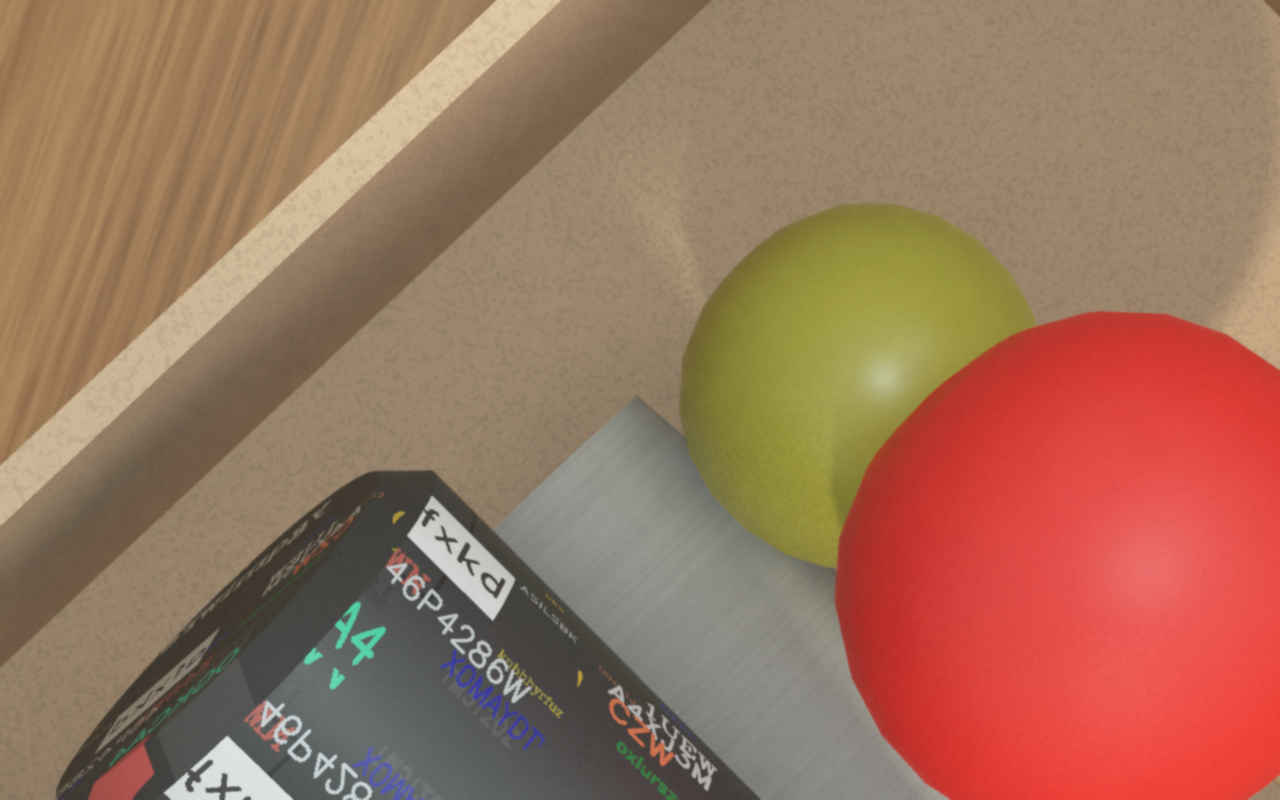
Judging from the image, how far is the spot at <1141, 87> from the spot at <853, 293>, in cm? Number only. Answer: 11.1
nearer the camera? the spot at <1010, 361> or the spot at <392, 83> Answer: spot at <1010, 361>
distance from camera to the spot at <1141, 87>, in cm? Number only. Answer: 59.2
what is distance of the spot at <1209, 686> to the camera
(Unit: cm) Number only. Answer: 44.1
